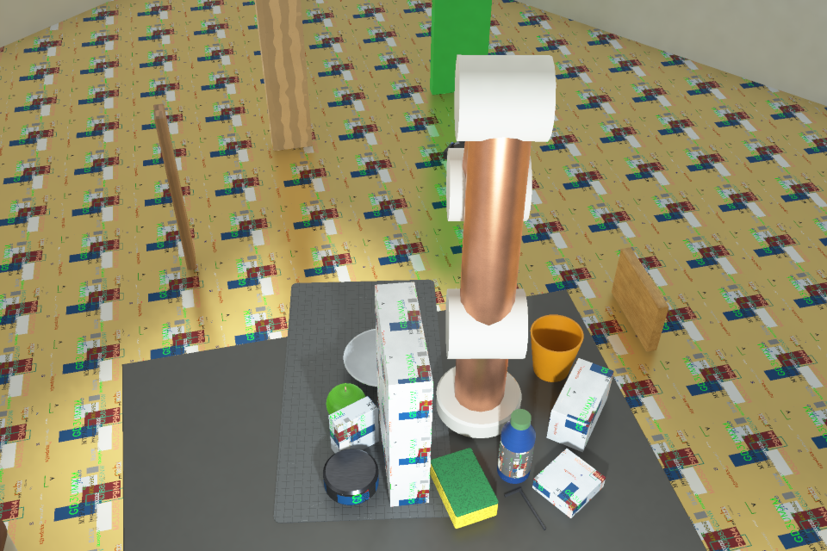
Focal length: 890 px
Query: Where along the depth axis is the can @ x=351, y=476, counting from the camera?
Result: 1.35 m
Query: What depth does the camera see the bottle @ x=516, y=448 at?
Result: 1.32 m
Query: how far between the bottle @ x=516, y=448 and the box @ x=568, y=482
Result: 0.11 m
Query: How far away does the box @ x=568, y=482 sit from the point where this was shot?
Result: 1.36 m
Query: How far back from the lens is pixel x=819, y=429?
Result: 2.65 m
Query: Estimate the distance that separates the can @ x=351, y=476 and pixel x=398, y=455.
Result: 0.12 m
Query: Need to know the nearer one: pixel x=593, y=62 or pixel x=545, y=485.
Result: Pixel x=545, y=485
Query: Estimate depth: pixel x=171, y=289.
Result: 3.07 m
